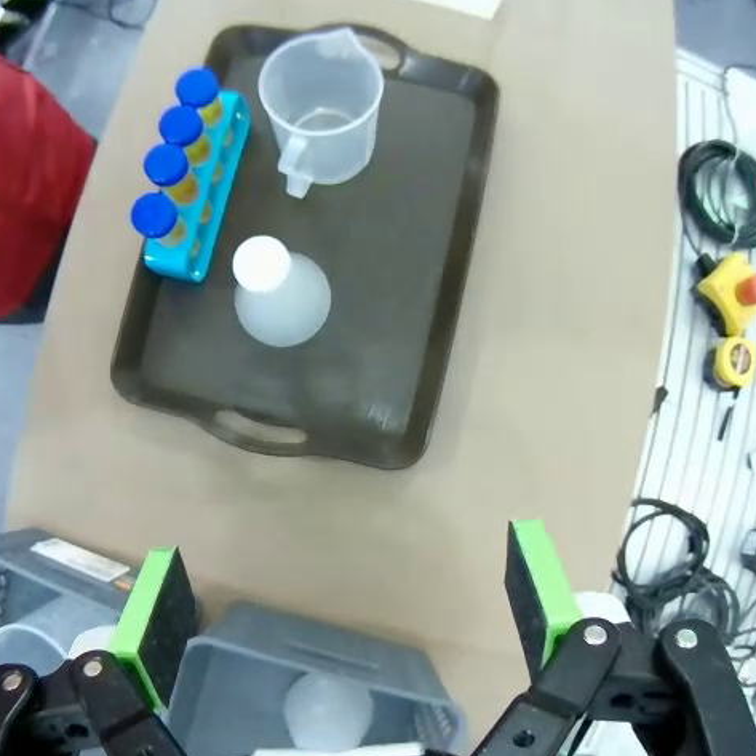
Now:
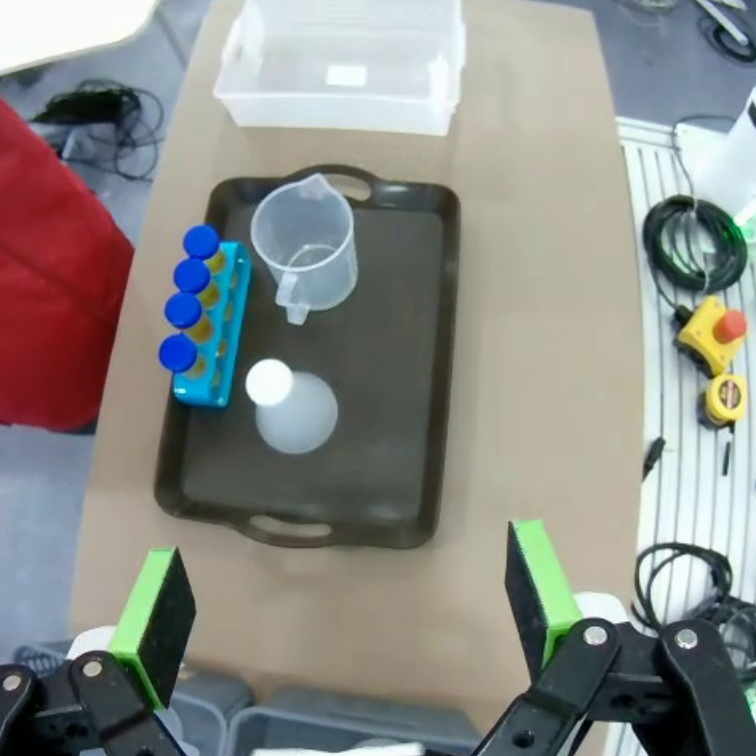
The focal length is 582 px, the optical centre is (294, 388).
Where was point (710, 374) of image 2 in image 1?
[723, 333]
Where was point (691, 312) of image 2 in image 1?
[714, 264]
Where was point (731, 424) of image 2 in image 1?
[735, 389]
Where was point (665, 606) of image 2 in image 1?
[638, 563]
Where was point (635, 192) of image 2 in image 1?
[679, 127]
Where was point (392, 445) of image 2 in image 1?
[387, 349]
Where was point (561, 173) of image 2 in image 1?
[611, 86]
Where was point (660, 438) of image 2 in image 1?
[663, 388]
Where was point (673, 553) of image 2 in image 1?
[655, 511]
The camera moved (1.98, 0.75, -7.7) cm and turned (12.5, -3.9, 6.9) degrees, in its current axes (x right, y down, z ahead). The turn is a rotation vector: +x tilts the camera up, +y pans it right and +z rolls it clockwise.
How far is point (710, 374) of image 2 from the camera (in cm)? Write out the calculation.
Same point in image 1: (723, 333)
Lens distortion: too large to triangulate
Depth by eye ≈ 64.6 cm
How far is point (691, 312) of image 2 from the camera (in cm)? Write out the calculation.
Same point in image 1: (714, 264)
Lens distortion: too large to triangulate
Depth by eye ≈ 66.5 cm
